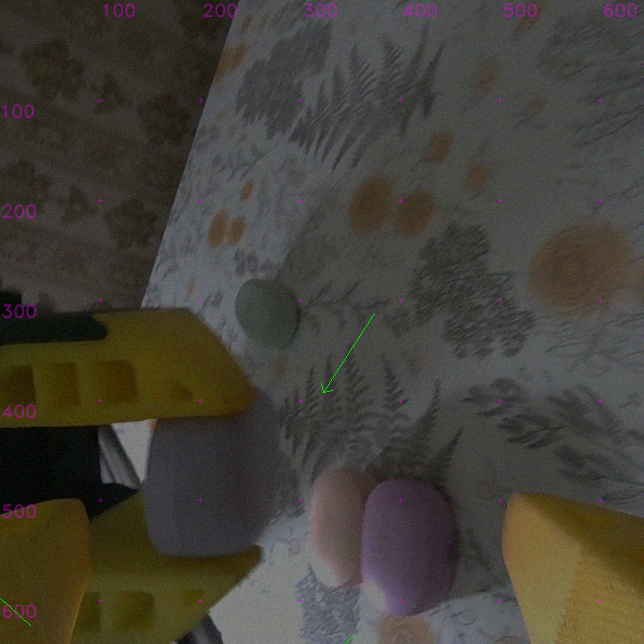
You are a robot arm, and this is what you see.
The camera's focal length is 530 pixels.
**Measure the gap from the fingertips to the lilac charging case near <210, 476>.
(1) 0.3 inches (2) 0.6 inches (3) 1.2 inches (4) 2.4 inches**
3

